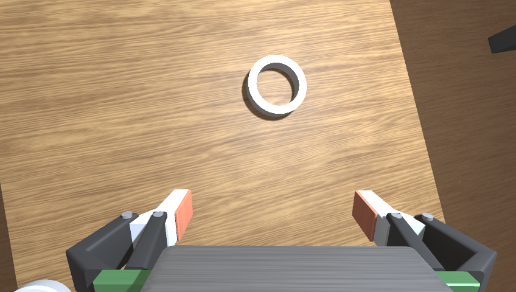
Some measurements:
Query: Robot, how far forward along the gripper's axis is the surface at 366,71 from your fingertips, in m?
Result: About 0.353 metres.
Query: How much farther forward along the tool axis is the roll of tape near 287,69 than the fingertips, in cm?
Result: About 30.7 centimetres.
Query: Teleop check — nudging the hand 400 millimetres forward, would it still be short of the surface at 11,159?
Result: No.
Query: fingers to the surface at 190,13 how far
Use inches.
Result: About 15.4 inches.
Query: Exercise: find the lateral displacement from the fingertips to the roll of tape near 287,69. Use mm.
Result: 44 millimetres right.
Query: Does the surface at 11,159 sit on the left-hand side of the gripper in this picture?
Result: Yes.
